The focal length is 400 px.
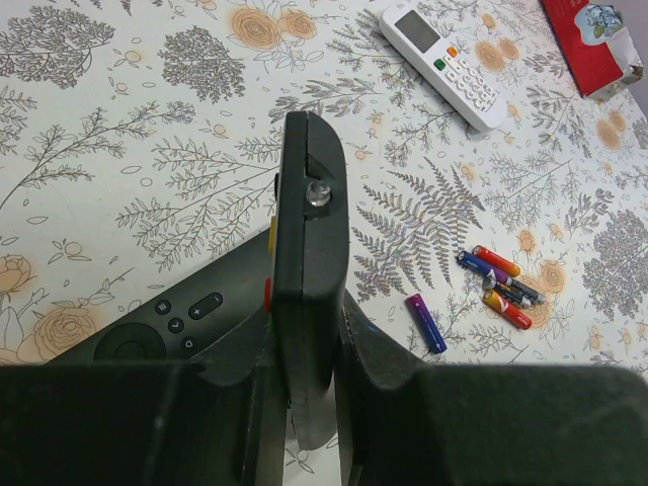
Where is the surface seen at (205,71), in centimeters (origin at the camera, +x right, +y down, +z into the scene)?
(-7.7, -12.2, 27.5)

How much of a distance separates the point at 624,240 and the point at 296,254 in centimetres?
47.4

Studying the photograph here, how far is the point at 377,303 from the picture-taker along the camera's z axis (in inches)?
10.66

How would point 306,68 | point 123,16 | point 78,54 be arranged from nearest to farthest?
point 78,54
point 123,16
point 306,68

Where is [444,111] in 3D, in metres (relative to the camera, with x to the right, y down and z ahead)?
(0.118, -0.123, 0.362)

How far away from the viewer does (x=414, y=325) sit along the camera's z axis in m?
0.277

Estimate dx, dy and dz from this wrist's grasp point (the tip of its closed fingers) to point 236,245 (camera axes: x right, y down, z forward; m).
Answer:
(-0.048, -0.019, 0.096)

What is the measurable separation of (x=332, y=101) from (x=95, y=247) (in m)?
0.201

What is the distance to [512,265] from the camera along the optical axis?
0.319 meters

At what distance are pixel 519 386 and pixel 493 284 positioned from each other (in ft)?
0.989

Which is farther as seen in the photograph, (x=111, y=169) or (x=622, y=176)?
(x=622, y=176)

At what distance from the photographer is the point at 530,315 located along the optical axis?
32.4 centimetres

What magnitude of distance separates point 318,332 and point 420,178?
0.270 metres

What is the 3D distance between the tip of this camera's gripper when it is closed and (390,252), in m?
0.150

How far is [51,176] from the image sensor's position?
21.5 centimetres

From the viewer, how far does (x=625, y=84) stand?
0.457m

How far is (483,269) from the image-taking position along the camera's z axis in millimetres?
309

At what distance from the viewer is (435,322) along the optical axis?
0.285 meters

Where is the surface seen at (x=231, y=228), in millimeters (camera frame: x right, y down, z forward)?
(-53, -11, 247)

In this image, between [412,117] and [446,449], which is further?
[412,117]

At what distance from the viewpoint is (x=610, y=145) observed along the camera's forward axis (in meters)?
0.461

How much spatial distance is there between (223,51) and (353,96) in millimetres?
107

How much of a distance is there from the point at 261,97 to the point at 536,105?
313 millimetres

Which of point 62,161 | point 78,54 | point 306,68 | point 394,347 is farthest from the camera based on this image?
point 306,68

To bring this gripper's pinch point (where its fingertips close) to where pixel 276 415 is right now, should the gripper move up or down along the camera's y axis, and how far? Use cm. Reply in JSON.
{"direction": "down", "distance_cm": 1.7}

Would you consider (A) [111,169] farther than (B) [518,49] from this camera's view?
No

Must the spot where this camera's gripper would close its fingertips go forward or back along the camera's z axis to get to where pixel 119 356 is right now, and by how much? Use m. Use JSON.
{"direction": "forward", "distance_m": 0.041}
